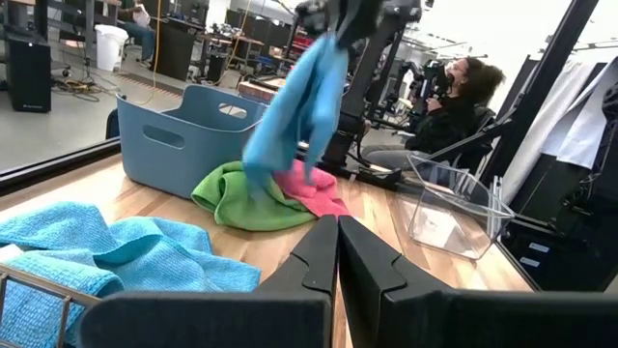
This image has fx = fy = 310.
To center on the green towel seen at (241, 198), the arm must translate left.
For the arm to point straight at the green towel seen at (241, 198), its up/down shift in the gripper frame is 0.117 m down.
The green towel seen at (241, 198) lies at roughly 0.423 m from the camera.
